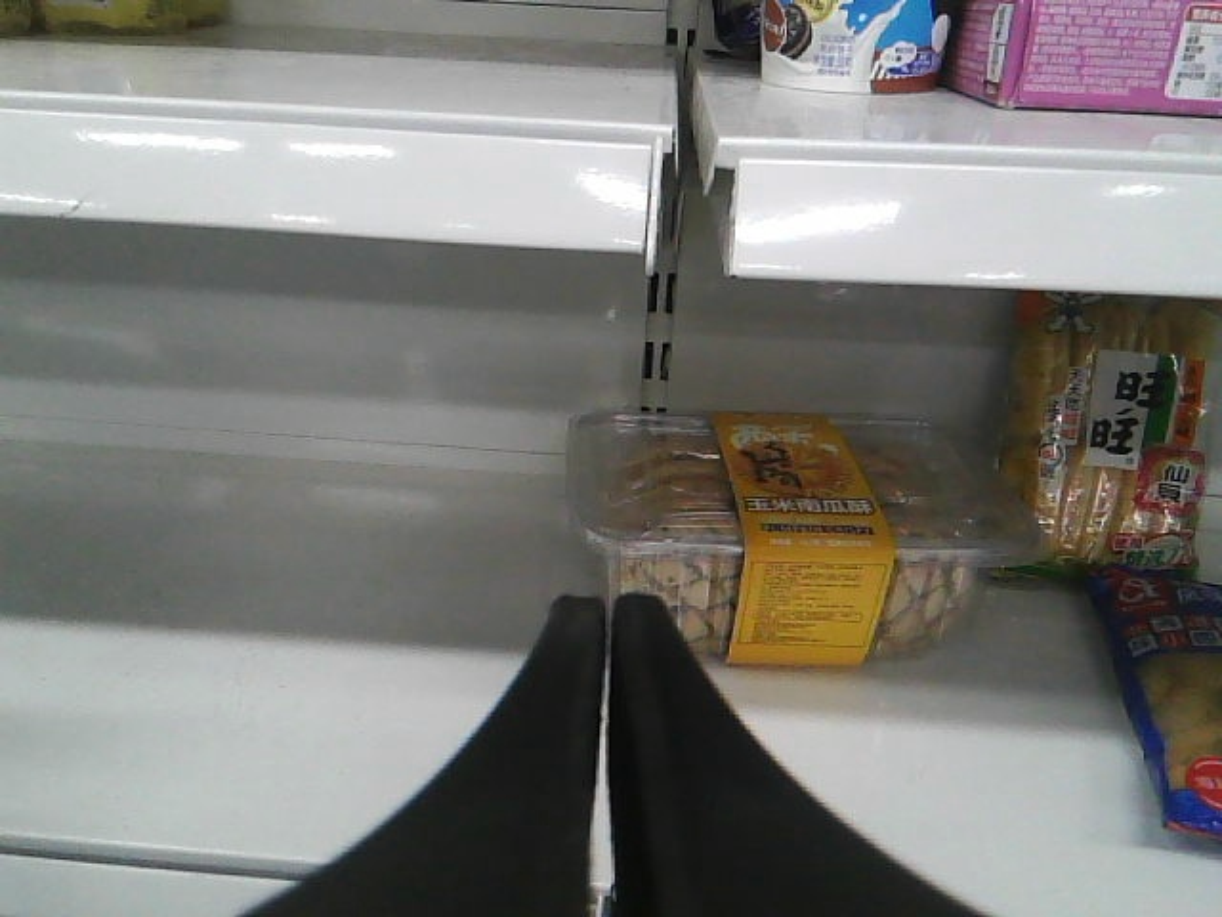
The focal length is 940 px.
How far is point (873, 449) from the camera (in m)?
0.547
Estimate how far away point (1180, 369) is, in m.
0.556
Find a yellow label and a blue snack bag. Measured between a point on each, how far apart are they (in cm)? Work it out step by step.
Yellow label: pixel (816, 535), depth ≈ 45.7 cm
Blue snack bag: pixel (1159, 619), depth ≈ 50.7 cm
Offset in the image plane ≈ 20.0 cm
Depth offset = 50.7 - 45.7 = 5.0 cm
Straight-line distance = √(offset in the image plane² + depth offset²) = √(20.0² + 5.0²) = 20.6 cm
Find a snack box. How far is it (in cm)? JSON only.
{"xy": [652, 497], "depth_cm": 49.8}
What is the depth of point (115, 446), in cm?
71.3
